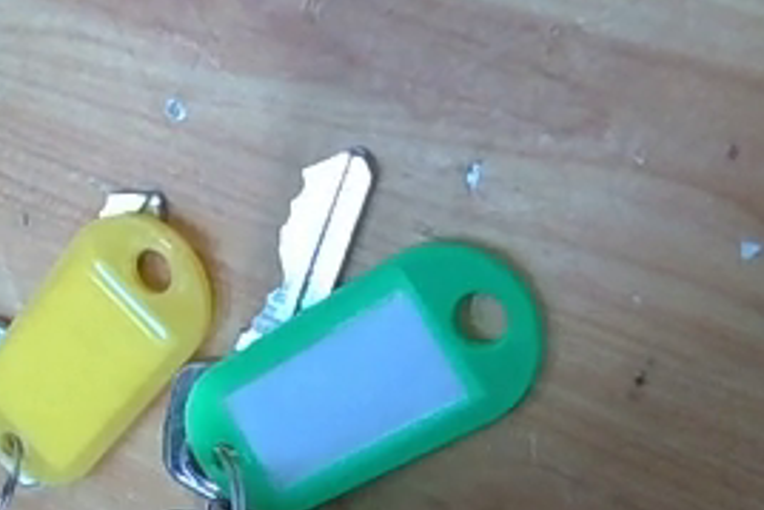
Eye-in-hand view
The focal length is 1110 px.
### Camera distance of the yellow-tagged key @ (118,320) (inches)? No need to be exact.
That's 6 inches.

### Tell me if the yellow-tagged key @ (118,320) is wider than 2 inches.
no

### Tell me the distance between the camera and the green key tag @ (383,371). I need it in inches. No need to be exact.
Looks like 5 inches.

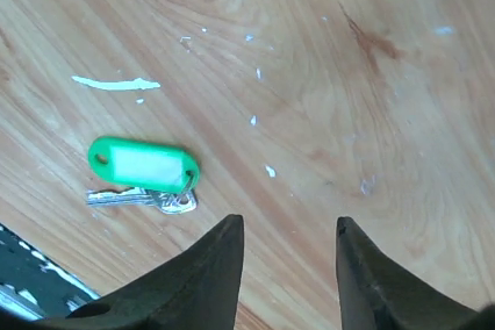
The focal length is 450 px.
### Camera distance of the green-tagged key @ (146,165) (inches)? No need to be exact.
That's 8 inches.

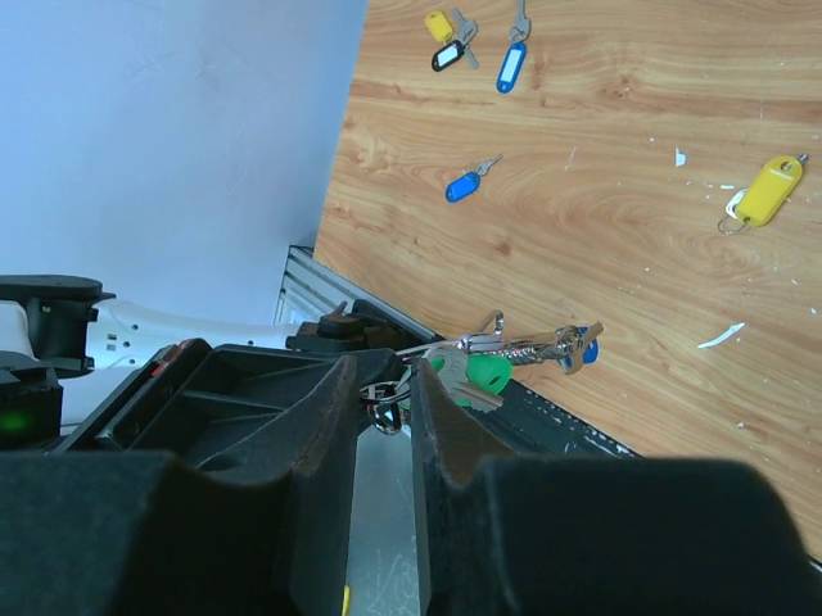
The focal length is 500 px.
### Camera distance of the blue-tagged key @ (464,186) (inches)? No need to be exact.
That's 21 inches.

